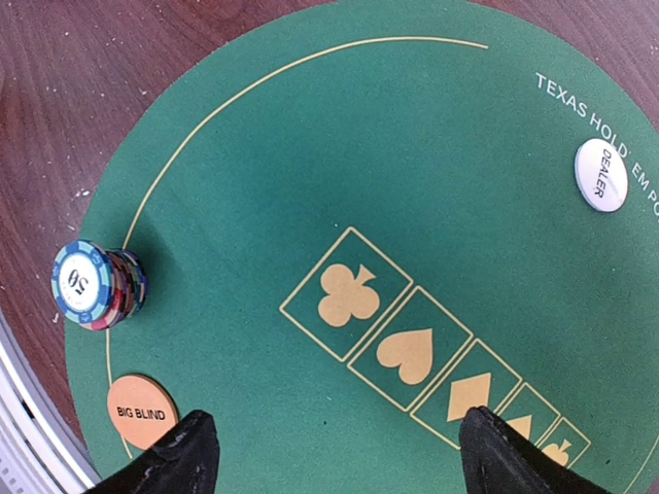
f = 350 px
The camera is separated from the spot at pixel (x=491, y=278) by 17.4 cm.
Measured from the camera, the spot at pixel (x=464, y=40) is 17.9 cm away.
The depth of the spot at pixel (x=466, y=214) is 17.5 cm.
